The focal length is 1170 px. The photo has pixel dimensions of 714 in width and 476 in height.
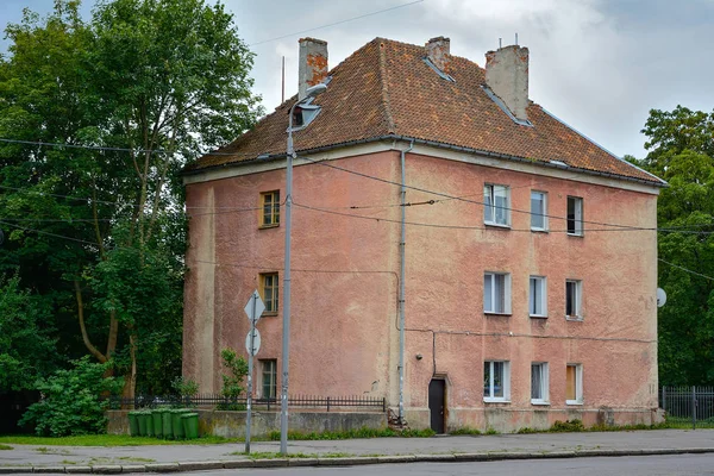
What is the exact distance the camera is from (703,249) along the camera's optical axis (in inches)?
2265

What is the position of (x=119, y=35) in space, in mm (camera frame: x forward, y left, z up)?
(40000, 8151, 6966)

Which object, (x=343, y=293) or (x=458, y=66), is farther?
(x=458, y=66)

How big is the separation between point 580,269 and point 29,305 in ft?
65.2

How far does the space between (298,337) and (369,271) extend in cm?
366

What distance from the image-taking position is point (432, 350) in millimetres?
37000

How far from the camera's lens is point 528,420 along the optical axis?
130 feet

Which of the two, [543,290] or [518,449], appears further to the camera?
[543,290]

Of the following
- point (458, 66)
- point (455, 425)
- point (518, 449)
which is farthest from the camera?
point (458, 66)

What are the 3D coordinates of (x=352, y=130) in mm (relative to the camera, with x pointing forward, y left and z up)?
(38125, 136, 3524)

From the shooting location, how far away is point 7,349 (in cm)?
4028

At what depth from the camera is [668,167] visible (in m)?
61.4

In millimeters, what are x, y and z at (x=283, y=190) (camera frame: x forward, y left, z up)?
(40344, 2534, 1628)

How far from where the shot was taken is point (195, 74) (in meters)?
41.9

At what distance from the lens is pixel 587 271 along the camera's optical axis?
140ft

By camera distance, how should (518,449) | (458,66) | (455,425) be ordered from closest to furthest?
(518,449)
(455,425)
(458,66)

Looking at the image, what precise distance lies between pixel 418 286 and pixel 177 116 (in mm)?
11869

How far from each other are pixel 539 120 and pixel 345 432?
16.5 metres

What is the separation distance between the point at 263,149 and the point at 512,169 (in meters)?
8.82

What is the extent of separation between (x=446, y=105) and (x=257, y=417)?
1393cm

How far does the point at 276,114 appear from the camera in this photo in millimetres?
44125

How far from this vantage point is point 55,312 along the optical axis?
1777 inches
